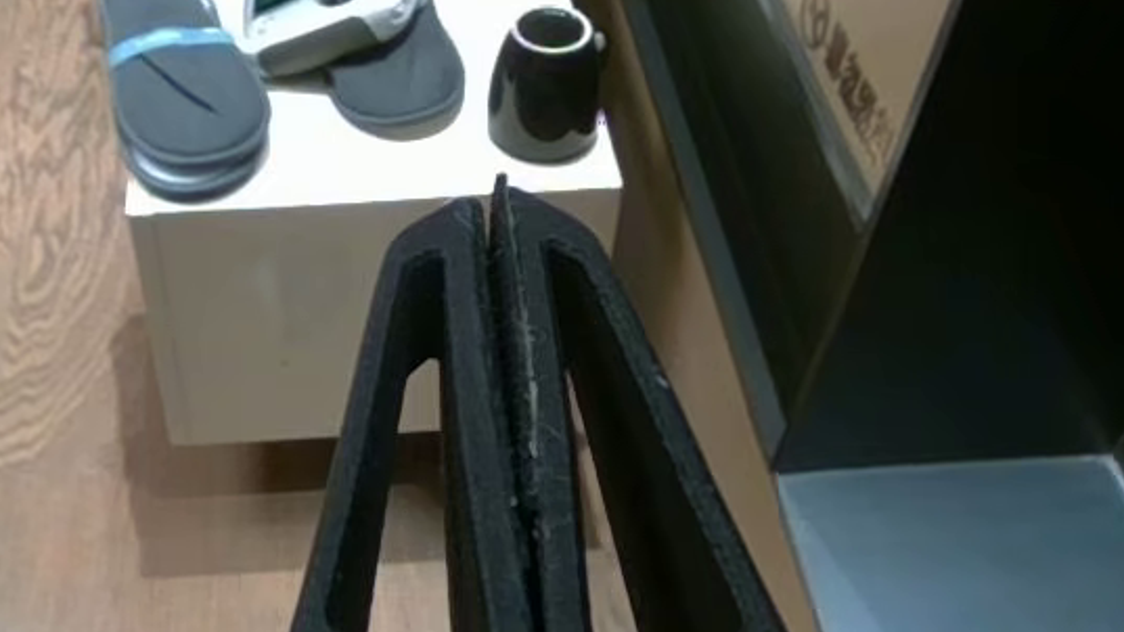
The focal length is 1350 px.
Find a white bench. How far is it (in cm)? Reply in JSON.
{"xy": [294, 314], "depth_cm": 111.1}
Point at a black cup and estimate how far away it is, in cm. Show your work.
Pixel: (551, 84)
Edge pixels: (541, 164), (550, 5)
Size in pixels = sqrt((550 - 541)^2 + (164 - 5)^2) = 159 px
True size: about 12.1 cm
Distance from the camera = focal length * true size / size in pixels = 1350 * 12.1 / 159 = 102.7 cm
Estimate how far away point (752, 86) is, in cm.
100.9
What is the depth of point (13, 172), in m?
1.635
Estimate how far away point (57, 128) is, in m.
1.688
